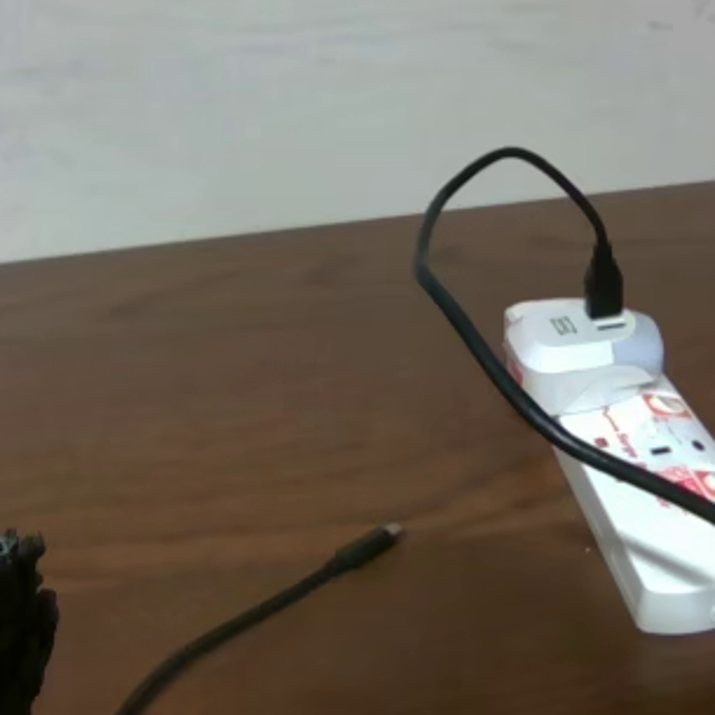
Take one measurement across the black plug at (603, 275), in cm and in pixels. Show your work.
True size ~ 3.5 cm
Opposite edges: (603, 242), (603, 317)
Size in the image = 317 - 242 = 75 px
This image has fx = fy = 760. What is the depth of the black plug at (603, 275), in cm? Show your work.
Distance from the camera = focal length * true size / size in the image = 760 * 3.5 / 75 = 35.5 cm
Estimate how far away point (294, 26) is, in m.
0.527
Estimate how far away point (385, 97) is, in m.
0.559
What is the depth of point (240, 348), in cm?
46.1
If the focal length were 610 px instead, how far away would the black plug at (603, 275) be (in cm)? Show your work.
Distance from the camera = focal length * true size / size in the image = 610 * 3.5 / 75 = 28.5 cm
